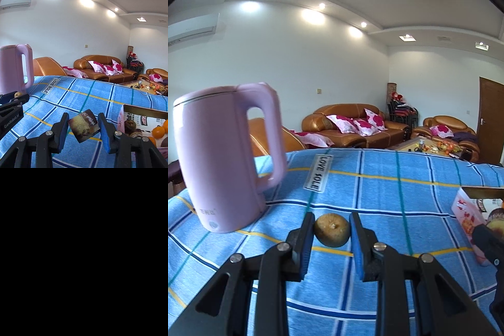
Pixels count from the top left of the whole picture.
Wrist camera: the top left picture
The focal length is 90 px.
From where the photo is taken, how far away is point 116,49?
340.6 centimetres

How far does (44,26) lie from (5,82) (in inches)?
85.00

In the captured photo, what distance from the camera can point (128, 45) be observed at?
3818 millimetres

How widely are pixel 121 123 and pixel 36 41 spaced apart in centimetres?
226.7

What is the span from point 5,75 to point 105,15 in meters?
3.583

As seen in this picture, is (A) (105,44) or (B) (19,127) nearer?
(B) (19,127)

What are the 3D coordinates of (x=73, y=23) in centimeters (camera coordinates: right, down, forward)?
(-27.2, -166.5, 215.3)

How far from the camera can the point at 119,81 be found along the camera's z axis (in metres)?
2.364

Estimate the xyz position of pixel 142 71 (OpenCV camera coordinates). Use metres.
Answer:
(2.508, -0.585, 3.426)

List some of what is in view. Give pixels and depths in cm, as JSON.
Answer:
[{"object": "pink box", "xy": [121, 118], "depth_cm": 20.0}]

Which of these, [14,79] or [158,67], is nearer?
[14,79]

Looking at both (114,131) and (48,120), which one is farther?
(48,120)

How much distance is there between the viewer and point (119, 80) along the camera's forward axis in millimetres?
2346

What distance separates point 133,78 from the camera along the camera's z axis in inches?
113.63

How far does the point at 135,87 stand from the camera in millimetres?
1468

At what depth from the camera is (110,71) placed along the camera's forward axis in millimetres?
2409

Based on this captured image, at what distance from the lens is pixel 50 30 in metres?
1.896

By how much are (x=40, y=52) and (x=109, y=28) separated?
2551 millimetres
